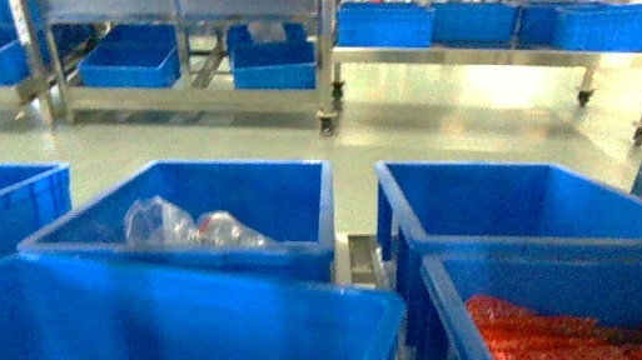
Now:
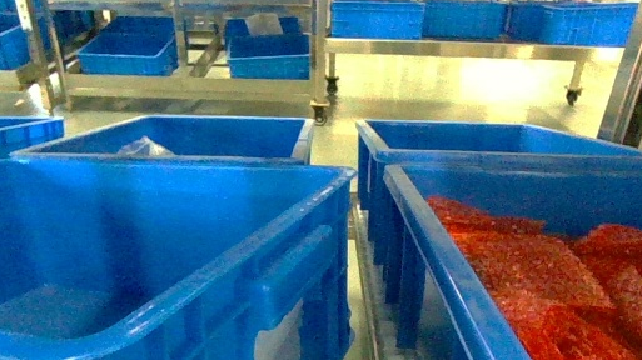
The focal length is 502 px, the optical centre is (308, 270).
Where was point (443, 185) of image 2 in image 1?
[484, 277]
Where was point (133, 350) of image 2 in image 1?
out of view
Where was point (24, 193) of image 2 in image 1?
[34, 290]
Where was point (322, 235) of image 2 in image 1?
out of view
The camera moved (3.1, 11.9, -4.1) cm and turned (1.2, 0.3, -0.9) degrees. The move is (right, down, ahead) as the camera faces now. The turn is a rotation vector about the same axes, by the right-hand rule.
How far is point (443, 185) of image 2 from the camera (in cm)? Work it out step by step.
Same point in image 1: (484, 277)
Lens distortion: small
Corrected for the turn = (484, 277) rotated by (-1.2, -0.3, 0.9) degrees = (481, 290)
Shift in y = 290 − 185 = 105 px
Pixels from centre = 290 − 270 = 20 px
Depth = (focal length × move down − pixels from centre × move ahead) ÷ shift = (502 × 11.9 − 20 × (-4.1)) ÷ 105 = (5973.8 − (-82)) ÷ 105 = 6055.8 ÷ 105 = 57.7 cm
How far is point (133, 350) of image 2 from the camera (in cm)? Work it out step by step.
Same point in image 1: out of view, so can't triangulate
Depth by eye ≈ 18.3 cm
